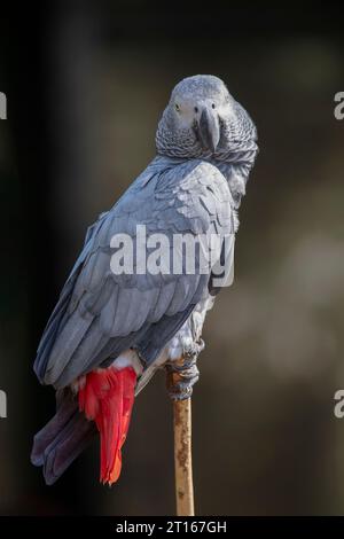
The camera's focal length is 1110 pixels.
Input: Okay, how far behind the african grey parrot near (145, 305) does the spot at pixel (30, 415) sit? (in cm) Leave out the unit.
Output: 27.1
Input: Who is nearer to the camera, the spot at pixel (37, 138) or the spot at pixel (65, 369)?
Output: spot at pixel (65, 369)
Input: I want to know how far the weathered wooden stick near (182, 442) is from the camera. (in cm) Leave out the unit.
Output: 83.2
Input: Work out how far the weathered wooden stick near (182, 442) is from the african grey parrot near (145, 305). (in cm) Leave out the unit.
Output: 10.7
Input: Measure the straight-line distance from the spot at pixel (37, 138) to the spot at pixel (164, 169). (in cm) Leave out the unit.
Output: 25.4
